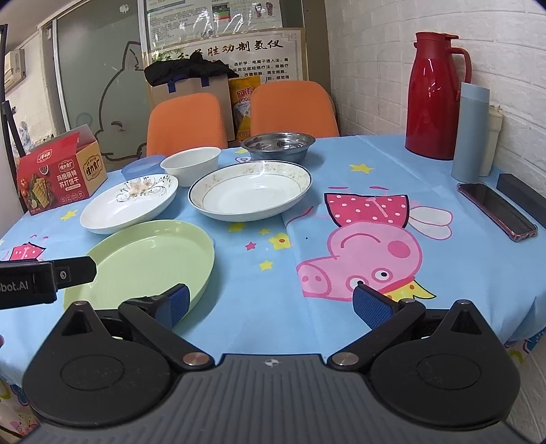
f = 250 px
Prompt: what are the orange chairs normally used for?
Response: sitting on

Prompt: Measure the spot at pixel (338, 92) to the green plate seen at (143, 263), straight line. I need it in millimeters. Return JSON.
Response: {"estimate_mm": 1362}

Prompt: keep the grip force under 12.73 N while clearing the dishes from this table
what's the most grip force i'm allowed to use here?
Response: under 12.73 N

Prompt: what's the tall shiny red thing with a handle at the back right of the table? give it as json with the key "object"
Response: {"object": "jug"}

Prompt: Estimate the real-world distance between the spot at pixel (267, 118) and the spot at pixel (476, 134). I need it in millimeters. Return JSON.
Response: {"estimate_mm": 833}

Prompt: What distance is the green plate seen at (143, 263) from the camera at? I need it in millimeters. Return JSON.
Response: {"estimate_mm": 268}

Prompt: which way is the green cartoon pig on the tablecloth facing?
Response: the pig is pink, not green

